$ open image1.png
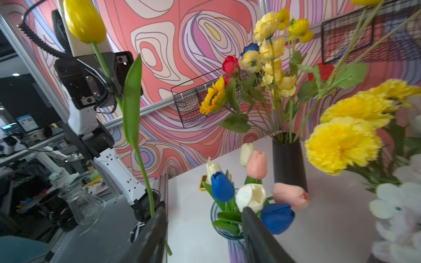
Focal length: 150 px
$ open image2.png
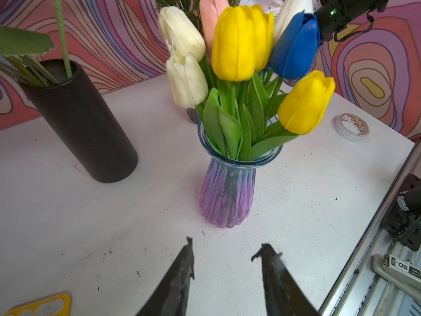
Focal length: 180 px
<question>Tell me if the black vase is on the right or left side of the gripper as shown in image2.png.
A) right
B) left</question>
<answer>B) left</answer>
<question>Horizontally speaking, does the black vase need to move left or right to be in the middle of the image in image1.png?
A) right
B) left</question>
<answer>B) left</answer>
